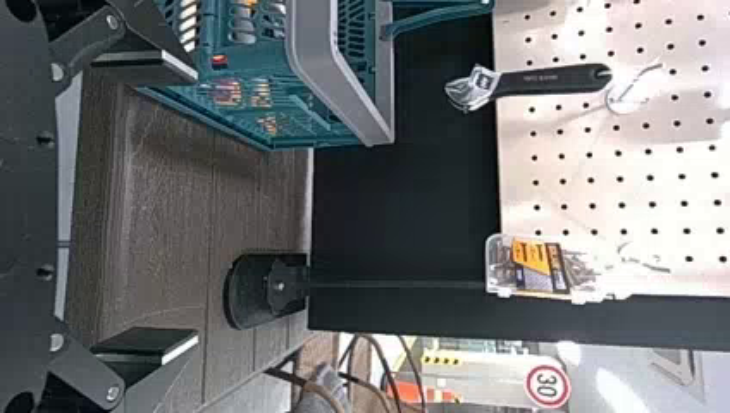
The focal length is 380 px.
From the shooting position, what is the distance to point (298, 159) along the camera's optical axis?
0.569 metres

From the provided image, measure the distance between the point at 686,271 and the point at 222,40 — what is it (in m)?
0.523

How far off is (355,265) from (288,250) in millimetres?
100

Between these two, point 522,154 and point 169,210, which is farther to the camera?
point 522,154

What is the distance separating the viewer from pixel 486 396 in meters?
3.073

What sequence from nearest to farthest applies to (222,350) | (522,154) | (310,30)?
(310,30)
(222,350)
(522,154)

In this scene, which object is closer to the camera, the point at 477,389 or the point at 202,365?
the point at 202,365

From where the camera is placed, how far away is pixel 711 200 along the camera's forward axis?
425mm

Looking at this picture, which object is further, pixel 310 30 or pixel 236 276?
pixel 236 276

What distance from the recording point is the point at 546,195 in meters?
0.473

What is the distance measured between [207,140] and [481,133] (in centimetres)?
35.2

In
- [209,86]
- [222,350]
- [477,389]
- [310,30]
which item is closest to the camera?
[310,30]

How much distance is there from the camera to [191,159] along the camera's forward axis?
0.344 meters

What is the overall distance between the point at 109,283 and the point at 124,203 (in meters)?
0.058

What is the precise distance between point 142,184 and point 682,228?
0.558 m

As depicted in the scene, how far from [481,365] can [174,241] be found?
3286 millimetres

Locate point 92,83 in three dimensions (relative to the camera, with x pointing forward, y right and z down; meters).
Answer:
(0.269, -0.203, -0.088)

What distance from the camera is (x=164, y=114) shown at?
1.031 ft

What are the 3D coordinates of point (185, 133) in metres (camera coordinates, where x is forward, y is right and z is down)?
(0.338, -0.169, -0.065)

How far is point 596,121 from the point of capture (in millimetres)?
469

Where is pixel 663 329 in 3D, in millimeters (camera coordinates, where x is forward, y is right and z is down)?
(432, 341, 146)

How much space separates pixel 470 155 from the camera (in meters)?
0.522

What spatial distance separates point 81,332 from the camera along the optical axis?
0.247 meters
